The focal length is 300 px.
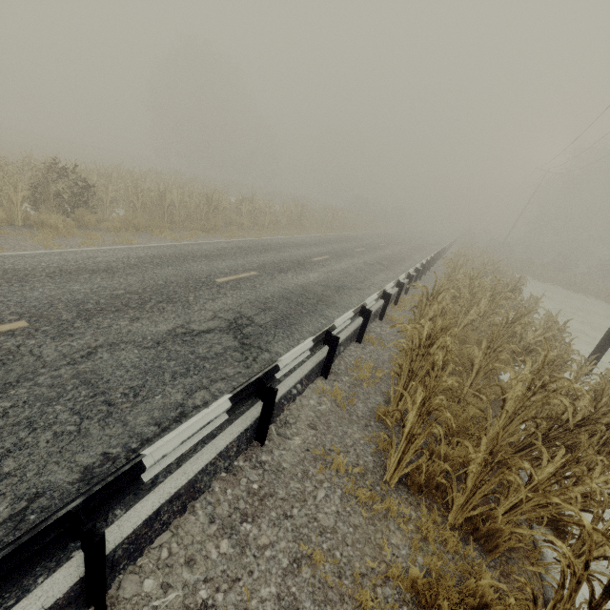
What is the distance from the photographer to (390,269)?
51.7 ft

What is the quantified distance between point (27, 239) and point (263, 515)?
9901 millimetres

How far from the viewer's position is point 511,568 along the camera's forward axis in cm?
330

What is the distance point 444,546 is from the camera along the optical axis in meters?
3.29

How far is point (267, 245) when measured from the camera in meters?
14.0

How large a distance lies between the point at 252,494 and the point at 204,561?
29.1 inches

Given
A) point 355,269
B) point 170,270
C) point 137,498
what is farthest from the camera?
point 355,269

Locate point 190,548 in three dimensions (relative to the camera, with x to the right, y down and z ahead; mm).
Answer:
(-1023, 2169, 2717)

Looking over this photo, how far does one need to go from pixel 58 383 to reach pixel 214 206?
13.4 meters

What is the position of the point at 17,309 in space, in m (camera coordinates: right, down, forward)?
(-4.64, 0.07, 4.93)

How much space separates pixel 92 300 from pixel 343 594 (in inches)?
232

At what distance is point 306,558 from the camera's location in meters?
2.88

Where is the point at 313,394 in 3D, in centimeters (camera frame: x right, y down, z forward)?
(14, 149, 511)

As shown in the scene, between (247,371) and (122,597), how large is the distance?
9.66 ft

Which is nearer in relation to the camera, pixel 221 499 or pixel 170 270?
pixel 221 499

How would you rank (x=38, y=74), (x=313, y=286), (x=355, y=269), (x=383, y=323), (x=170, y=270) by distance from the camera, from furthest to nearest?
(x=38, y=74) > (x=355, y=269) > (x=313, y=286) > (x=383, y=323) > (x=170, y=270)

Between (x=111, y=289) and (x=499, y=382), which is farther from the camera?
(x=499, y=382)

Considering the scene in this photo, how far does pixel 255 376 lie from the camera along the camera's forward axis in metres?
3.62

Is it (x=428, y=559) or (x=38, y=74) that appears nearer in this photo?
(x=428, y=559)
